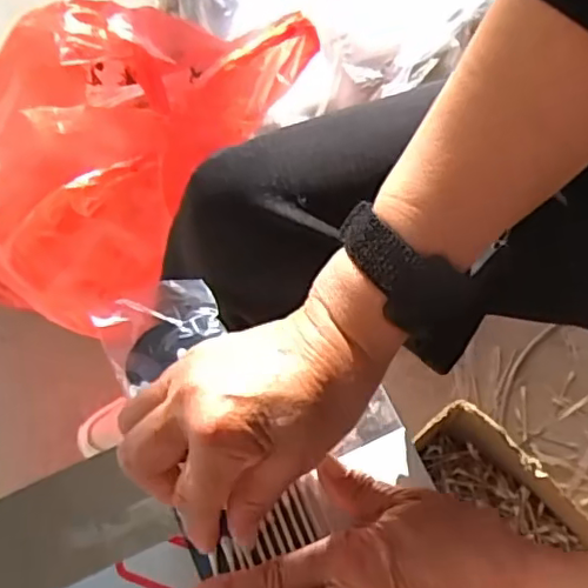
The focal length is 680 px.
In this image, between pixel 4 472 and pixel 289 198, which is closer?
pixel 289 198

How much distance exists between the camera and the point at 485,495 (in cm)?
70.1

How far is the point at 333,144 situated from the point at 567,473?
1.849 feet

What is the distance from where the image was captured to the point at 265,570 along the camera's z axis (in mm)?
321

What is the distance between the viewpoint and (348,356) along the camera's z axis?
29.6cm

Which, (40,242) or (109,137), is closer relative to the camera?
(40,242)

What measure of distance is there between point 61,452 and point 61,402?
6.0 cm

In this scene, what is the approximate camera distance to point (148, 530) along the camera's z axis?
0.348 meters

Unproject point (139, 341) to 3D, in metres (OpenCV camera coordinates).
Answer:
(-0.084, 0.026, 0.381)

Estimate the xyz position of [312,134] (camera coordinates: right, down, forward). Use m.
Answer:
(0.011, -0.091, 0.394)

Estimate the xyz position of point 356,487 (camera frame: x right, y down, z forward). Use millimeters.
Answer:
(31, 94, 327)

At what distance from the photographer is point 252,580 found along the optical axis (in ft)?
1.052

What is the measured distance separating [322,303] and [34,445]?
675mm

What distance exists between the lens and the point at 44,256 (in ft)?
2.436

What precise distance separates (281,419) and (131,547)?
12.2 centimetres

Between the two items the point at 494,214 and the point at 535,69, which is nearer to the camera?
the point at 535,69

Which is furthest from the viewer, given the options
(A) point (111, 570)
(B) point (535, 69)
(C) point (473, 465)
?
(C) point (473, 465)

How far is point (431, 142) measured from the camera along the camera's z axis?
0.280 meters

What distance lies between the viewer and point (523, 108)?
0.266m

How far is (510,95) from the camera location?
0.865 feet

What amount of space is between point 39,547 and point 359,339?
0.196 m

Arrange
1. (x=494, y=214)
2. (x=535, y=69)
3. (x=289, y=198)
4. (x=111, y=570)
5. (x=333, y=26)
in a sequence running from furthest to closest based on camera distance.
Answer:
(x=333, y=26) → (x=289, y=198) → (x=111, y=570) → (x=494, y=214) → (x=535, y=69)

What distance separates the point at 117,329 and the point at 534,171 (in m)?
0.233
